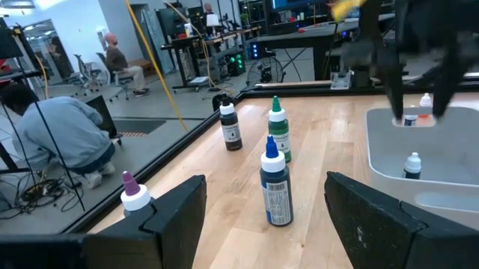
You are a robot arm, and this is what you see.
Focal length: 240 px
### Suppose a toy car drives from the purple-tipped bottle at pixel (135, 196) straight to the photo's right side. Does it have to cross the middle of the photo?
yes

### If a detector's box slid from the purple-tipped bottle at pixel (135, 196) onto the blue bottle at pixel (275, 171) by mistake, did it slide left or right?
right

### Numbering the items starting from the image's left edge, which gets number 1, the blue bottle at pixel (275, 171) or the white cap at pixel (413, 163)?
the blue bottle

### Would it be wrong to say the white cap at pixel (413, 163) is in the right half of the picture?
no

